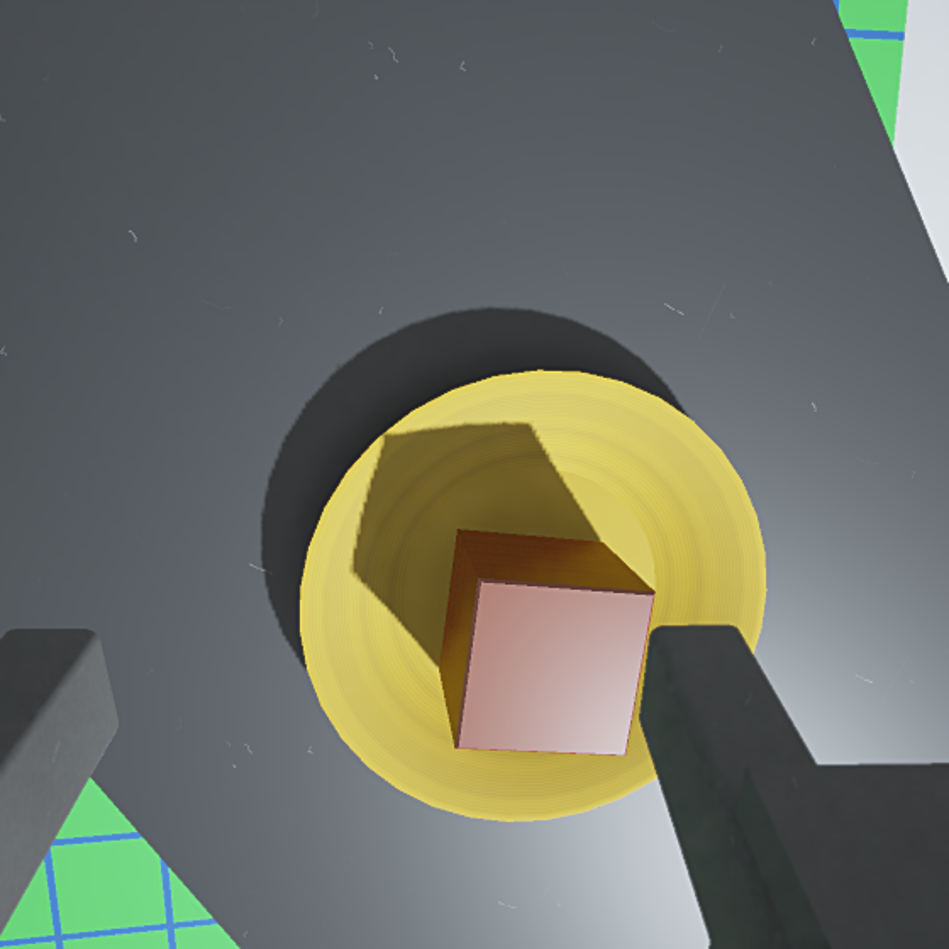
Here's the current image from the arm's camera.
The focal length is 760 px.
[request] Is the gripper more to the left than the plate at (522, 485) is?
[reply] yep
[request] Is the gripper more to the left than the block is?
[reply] yep
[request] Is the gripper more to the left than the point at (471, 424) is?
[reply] yep
